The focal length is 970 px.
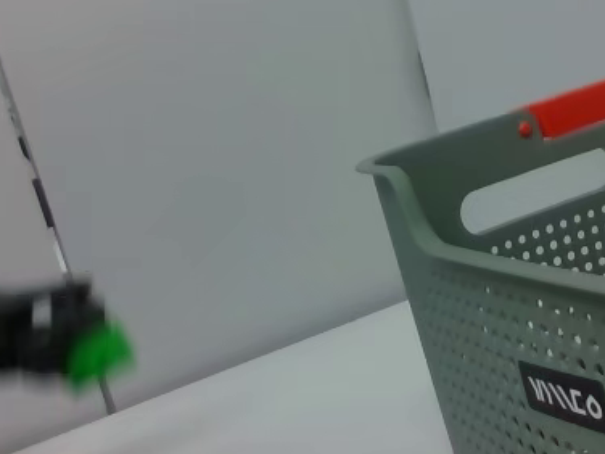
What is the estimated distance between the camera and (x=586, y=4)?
74.0 centimetres

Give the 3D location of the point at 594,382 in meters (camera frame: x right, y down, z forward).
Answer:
(0.110, 0.058, 0.364)

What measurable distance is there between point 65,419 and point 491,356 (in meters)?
0.54

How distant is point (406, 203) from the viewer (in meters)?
0.46

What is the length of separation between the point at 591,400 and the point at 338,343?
0.52m

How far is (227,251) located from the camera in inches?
35.66

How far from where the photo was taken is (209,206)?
0.90 m

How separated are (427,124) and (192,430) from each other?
1.220ft

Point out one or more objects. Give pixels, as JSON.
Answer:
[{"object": "green block", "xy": [95, 353]}]

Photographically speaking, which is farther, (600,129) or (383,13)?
(383,13)

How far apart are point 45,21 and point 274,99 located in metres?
0.21

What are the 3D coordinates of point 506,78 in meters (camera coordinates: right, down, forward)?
(0.178, -0.130, 0.841)

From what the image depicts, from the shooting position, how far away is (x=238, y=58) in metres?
0.89

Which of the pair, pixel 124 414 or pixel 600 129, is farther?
pixel 124 414

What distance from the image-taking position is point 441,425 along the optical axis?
25.69 inches

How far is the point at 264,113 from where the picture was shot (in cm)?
89.8

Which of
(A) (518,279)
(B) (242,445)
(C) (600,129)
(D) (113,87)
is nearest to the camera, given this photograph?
(A) (518,279)

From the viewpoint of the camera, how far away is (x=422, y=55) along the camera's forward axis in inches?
36.55
